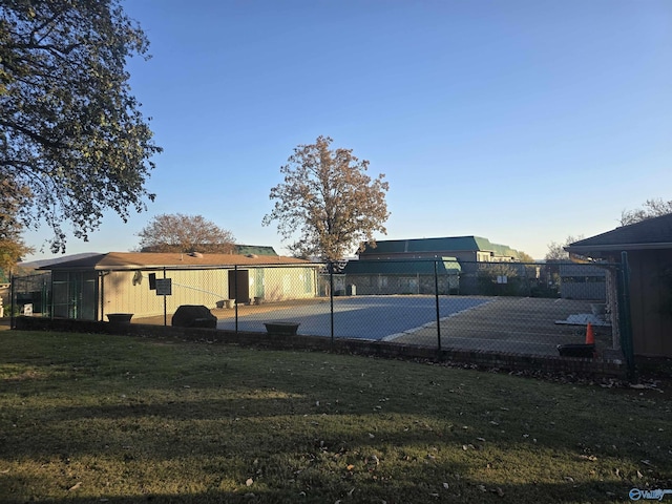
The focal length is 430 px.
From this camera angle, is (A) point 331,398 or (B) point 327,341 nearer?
(A) point 331,398

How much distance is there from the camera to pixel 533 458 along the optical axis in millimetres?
3723

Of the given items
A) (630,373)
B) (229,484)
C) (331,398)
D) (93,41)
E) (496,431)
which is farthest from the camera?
(93,41)

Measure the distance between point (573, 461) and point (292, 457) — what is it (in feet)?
7.96

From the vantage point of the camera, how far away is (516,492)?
10.3 ft

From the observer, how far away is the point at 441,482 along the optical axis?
3.22 metres

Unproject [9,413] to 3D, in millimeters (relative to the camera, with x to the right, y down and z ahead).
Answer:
(-3549, 1754, 4648)

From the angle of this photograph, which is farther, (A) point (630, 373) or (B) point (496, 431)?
(A) point (630, 373)

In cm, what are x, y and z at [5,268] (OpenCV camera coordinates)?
(-2084, 103, 2695)

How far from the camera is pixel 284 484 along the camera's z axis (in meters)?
3.14

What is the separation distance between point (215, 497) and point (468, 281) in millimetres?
36456

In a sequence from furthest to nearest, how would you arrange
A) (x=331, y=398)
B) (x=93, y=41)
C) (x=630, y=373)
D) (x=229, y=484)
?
1. (x=93, y=41)
2. (x=630, y=373)
3. (x=331, y=398)
4. (x=229, y=484)

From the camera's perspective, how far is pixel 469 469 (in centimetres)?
345

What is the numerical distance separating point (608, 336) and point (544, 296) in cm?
2043

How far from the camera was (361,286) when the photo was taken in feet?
135

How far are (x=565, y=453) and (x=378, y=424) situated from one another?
1.72 m

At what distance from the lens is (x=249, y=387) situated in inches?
225

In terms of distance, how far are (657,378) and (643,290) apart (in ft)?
7.47

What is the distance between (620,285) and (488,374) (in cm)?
274

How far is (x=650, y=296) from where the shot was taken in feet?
27.8

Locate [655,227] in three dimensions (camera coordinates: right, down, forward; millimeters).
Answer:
(6650, -513, 8883)

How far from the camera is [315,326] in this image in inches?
634

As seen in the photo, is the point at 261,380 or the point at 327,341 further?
the point at 327,341
